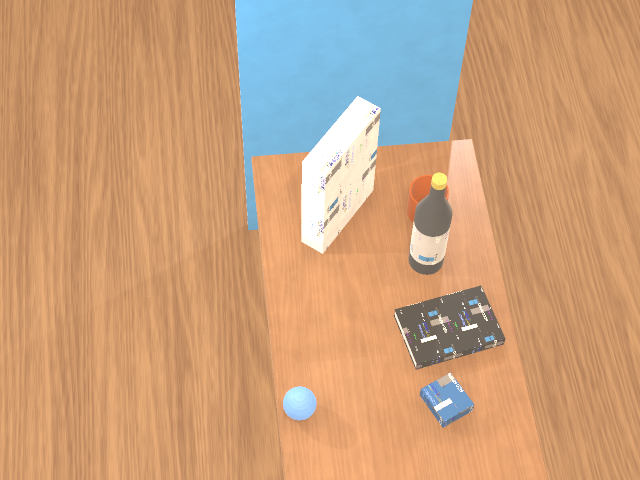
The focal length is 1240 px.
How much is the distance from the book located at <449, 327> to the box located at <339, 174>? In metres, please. 0.39 meters.
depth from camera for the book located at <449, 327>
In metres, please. 2.57 meters.
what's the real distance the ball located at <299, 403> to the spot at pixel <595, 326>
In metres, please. 1.18 meters.
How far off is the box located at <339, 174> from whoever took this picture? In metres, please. 2.52 meters.
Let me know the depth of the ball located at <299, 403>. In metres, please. 2.43 meters.
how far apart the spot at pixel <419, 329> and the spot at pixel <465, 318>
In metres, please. 0.10 meters.
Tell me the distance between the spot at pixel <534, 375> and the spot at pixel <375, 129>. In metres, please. 0.99 meters.
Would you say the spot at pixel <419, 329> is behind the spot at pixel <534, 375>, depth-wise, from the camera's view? No.
